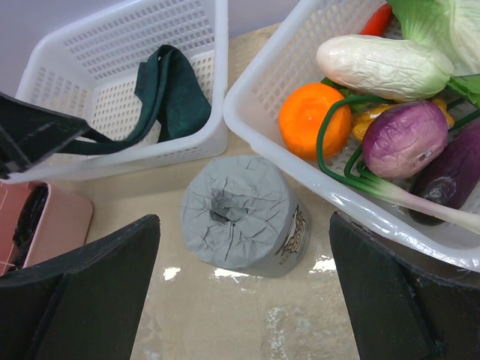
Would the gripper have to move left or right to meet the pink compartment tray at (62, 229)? left
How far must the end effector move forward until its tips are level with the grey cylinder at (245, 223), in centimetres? 4.8
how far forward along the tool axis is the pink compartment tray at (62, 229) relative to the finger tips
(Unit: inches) 5.0
